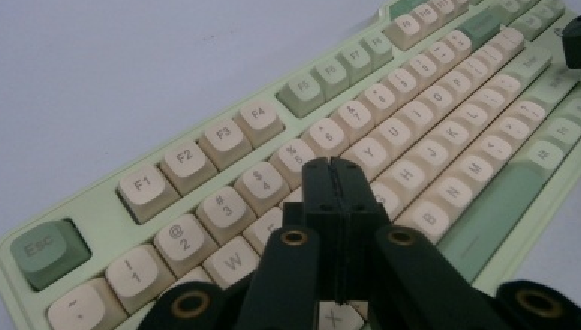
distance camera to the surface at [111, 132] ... 18.7 centimetres
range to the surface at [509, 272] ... 13.2 centimetres
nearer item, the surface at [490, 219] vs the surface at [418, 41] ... The surface at [490, 219]
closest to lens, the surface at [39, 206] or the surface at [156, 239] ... The surface at [156, 239]
